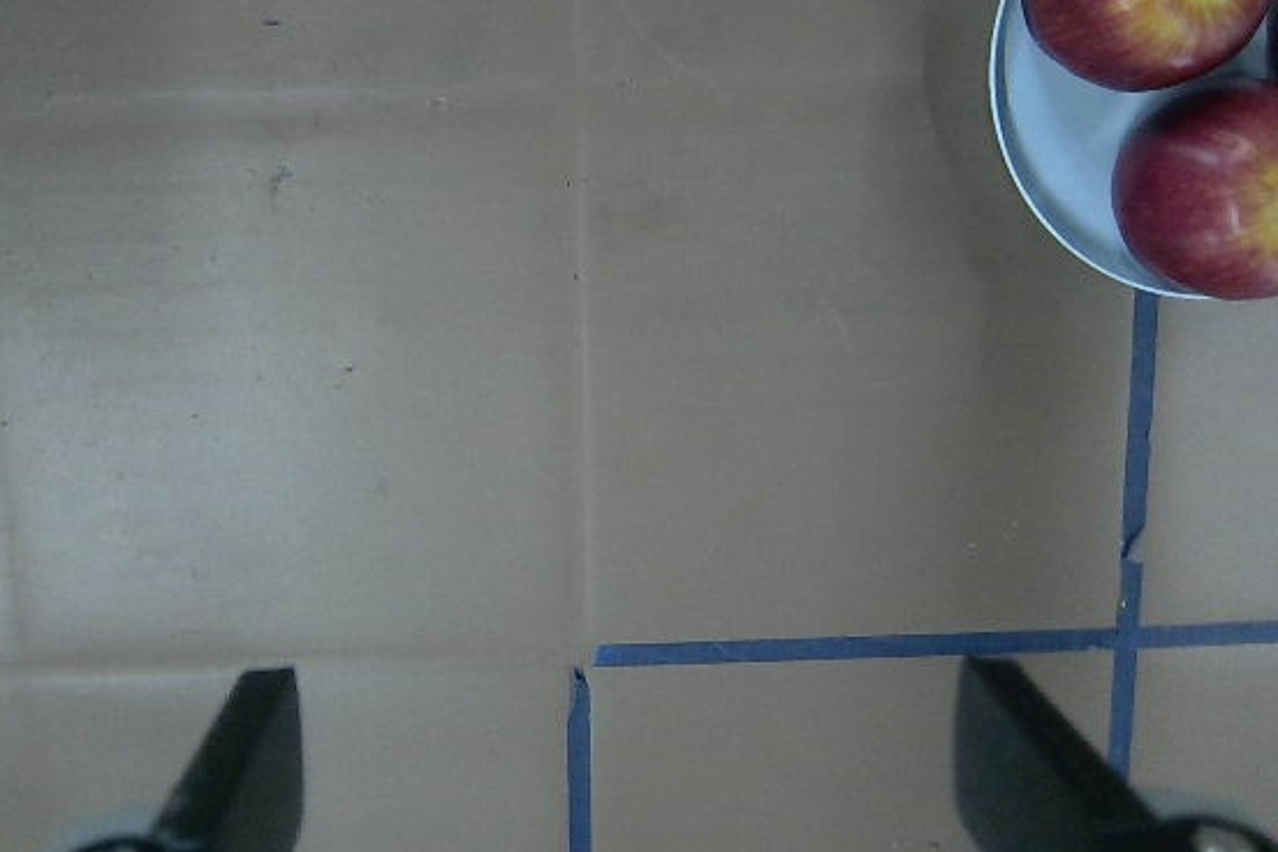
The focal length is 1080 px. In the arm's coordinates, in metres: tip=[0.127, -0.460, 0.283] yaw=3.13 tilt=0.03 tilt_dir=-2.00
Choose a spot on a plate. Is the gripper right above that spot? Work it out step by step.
Plate: at (1063, 126)
Spot straight below the gripper: (569, 391)
Gap right in the image: about 0.194 m
Gap up in the image: about 0.102 m
Image right, in the arm's axes = (cos(yaw), sin(yaw)) = (cos(3.13), sin(3.13)) = (-1.000, 0.012)
Image up, in the arm's axes = (-sin(yaw), cos(yaw)) = (-0.012, -1.000)
Move = gap right * image right + gap up * image up = 0.194 * (-1.000, 0.012) + 0.102 * (-0.012, -1.000) = (-0.195, -0.100) m
New position = tip + move = (0.127, -0.460) + (-0.195, -0.100) = (-0.068, -0.560) m
Distance to move = sqrt((-0.195)^2 + (-0.100)^2) = 0.219 m
Lined up (within 0.02 m)? 0.219 >= 0.02, so no
